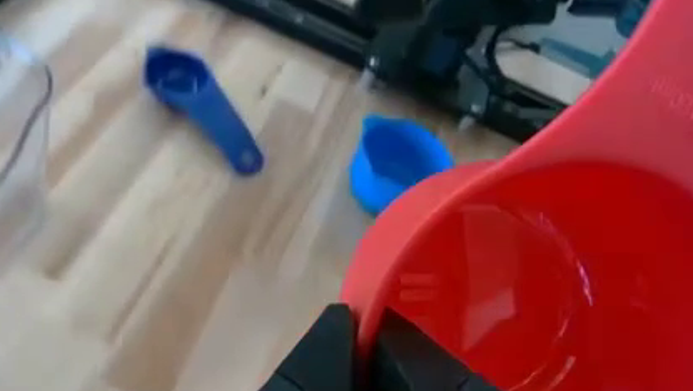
Which is nearer in depth, point (525, 184) or point (169, 94)? Answer: point (525, 184)
Depth-wise, point (523, 254) or point (9, 39): which comes first? Answer: point (523, 254)
what is distance of point (466, 303) to the camera Answer: 5.2 inches
What's the z-distance of point (87, 71) from the camera? Answer: 17.1 inches
camera to point (44, 30) distance pls Answer: 17.7 inches
